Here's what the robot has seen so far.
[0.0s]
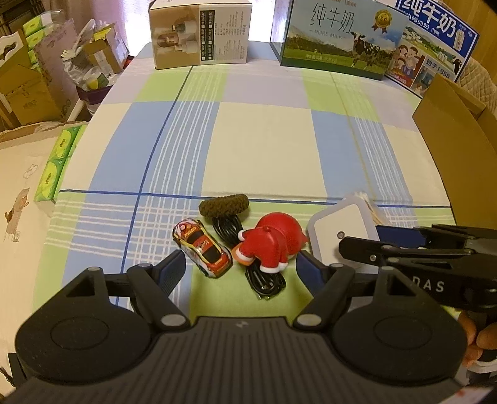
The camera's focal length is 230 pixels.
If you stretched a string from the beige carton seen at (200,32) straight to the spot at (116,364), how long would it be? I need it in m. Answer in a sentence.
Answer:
The Euclidean distance from the beige carton seen at (200,32) to the spot at (116,364) measures 0.446 m.
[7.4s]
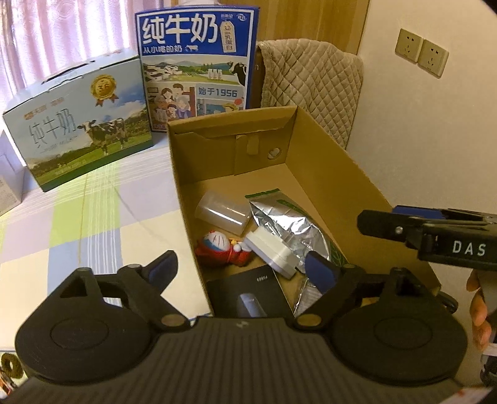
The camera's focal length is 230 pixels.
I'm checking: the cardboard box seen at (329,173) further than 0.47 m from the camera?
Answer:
no
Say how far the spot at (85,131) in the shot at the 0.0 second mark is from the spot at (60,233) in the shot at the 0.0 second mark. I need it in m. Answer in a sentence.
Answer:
The direct distance between the spot at (85,131) in the shot at the 0.0 second mark and the spot at (60,233) in the shot at the 0.0 second mark works out to 0.171 m.
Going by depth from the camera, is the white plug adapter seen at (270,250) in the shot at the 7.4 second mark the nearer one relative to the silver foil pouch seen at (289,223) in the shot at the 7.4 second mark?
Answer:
yes
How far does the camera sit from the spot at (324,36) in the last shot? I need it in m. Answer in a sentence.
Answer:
The range from the camera to the spot at (324,36) in the last shot is 0.518 m.
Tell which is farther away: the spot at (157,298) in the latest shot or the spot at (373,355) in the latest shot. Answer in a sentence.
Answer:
Ranking the spot at (157,298) in the latest shot and the spot at (373,355) in the latest shot by depth, the farther comes out as the spot at (157,298) in the latest shot.
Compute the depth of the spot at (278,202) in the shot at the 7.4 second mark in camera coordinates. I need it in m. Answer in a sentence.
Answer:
The spot at (278,202) in the shot at the 7.4 second mark sits 0.338 m from the camera.
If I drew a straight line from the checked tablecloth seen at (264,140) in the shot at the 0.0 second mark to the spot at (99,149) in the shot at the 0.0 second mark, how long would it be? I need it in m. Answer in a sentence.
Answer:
The direct distance between the checked tablecloth seen at (264,140) in the shot at the 0.0 second mark and the spot at (99,149) in the shot at the 0.0 second mark works out to 0.231 m.
